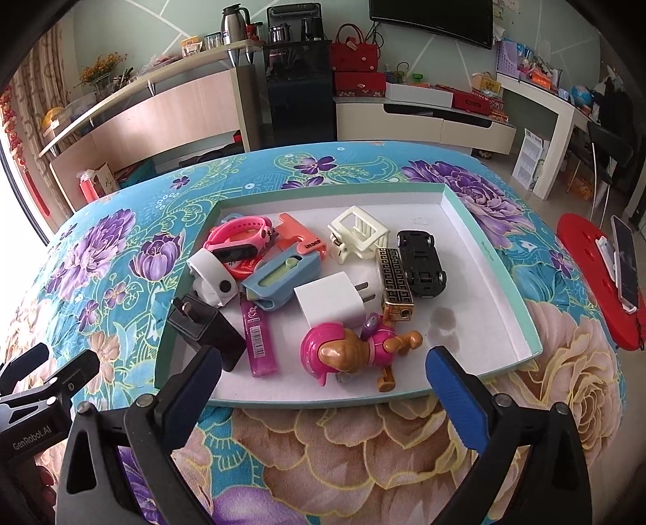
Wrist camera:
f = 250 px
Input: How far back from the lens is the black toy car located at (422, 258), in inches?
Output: 7.8 inches.
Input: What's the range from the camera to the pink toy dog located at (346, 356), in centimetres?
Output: 12.9 centimetres.
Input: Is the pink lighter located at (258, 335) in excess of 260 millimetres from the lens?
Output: Nope.
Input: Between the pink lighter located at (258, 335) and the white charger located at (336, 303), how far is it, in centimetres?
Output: 6.3 centimetres.
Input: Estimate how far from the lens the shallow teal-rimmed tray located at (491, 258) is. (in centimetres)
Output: 19.8 centimetres.
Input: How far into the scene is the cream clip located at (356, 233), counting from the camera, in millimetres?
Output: 224 millimetres.
